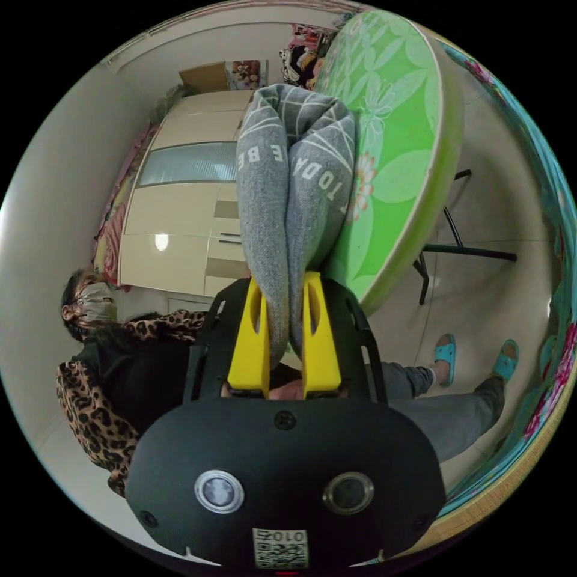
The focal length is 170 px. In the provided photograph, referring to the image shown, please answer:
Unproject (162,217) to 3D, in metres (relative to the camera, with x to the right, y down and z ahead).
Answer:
(-1.101, -0.681, 1.158)

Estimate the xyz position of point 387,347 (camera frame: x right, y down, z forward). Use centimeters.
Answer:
(85.2, 45.2, 124.2)

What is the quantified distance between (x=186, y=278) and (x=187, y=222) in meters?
0.47

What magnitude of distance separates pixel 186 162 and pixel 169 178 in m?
0.22

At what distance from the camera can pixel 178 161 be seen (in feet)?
3.60

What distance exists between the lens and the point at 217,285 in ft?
4.27

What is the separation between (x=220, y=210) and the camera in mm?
1222

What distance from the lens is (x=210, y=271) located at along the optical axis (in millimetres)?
1281

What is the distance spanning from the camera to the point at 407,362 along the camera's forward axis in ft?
3.29

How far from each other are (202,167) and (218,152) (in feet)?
0.68

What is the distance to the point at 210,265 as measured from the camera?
1.27 metres

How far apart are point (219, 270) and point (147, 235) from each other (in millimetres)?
801

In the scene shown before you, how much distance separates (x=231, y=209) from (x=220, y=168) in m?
0.44

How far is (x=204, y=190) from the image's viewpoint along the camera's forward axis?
3.866 feet

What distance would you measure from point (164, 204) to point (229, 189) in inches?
24.48

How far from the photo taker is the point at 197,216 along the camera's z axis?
47.34 inches

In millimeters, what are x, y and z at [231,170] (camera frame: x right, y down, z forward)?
(-485, -1072, 1181)

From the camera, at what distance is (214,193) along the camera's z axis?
1194 millimetres
